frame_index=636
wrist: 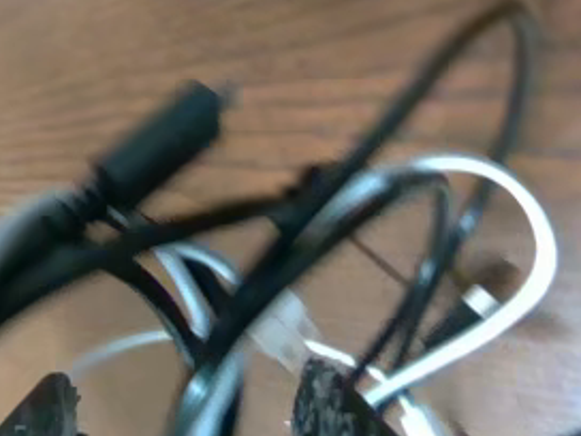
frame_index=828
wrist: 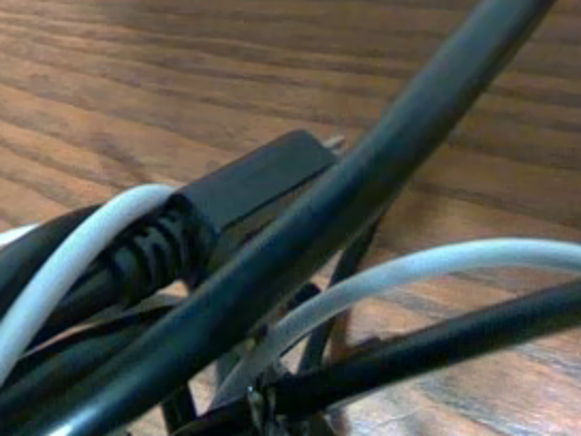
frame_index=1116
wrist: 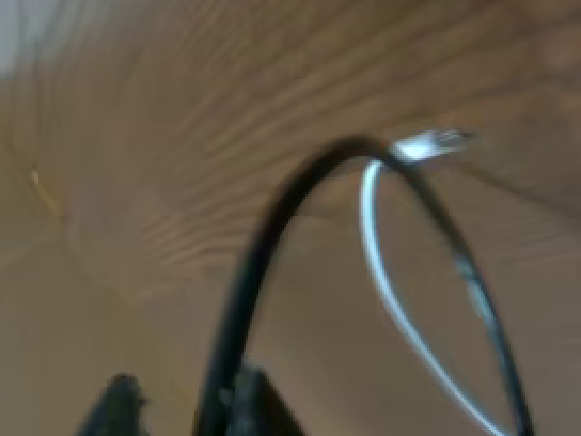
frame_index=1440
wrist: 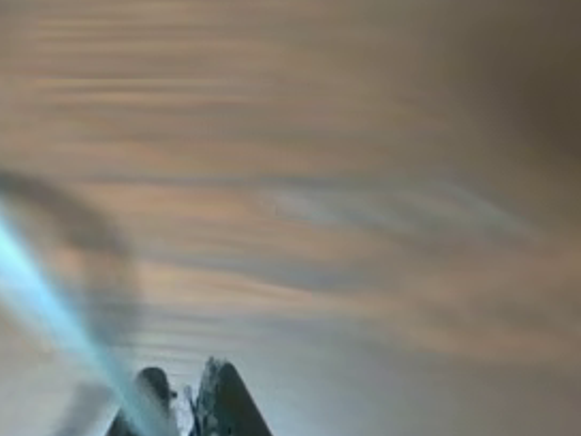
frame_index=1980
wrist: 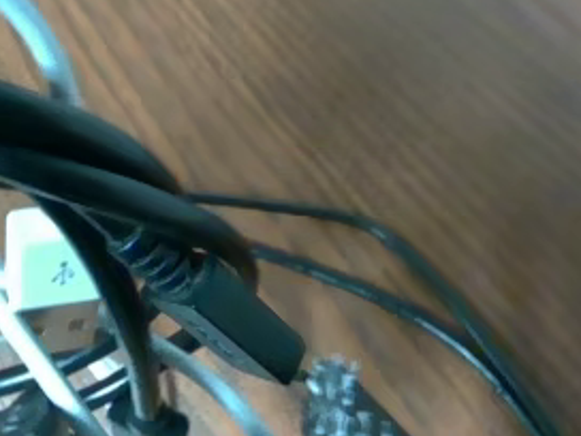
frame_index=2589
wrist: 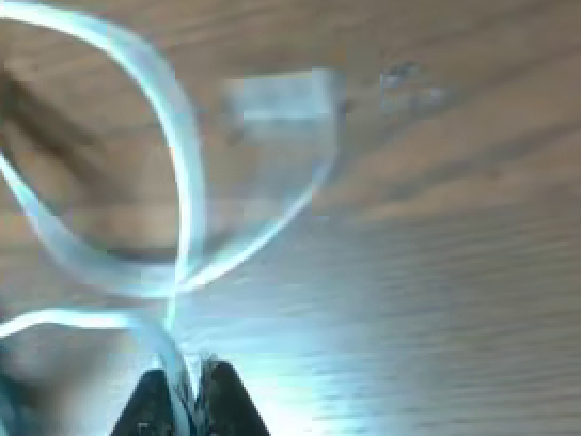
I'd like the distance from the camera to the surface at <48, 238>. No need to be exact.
29 cm
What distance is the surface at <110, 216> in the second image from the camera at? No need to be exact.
9 cm
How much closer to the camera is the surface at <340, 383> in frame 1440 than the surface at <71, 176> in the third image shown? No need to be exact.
49 cm
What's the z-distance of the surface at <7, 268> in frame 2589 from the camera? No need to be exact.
29 cm
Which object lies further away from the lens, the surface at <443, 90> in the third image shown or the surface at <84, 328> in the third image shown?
the surface at <84, 328> in the third image shown
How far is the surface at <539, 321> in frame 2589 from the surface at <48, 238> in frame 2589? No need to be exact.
20 cm
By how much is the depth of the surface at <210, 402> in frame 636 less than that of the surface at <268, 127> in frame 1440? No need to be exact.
13 cm
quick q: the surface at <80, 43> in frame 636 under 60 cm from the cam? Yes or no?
yes
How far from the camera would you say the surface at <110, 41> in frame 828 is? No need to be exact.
22 cm
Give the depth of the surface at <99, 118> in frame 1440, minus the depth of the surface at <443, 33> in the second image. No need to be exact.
8 cm
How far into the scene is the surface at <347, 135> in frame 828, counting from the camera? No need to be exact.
19 cm
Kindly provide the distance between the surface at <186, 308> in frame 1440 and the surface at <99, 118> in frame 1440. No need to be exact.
8 cm
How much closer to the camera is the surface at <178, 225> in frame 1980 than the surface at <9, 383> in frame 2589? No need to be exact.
22 cm
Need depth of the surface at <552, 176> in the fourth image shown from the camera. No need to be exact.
24 cm
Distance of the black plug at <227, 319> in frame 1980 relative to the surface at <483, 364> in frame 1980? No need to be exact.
16 cm
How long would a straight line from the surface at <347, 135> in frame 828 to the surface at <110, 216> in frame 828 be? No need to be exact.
11 cm
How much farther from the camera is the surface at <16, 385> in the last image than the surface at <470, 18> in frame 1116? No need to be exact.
8 cm
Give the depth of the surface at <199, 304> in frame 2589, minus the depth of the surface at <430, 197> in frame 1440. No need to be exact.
4 cm
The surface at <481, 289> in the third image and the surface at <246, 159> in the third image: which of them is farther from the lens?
the surface at <246, 159> in the third image
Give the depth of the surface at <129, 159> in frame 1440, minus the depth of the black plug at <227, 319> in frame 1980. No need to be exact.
17 cm
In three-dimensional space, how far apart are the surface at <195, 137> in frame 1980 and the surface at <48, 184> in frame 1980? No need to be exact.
21 cm
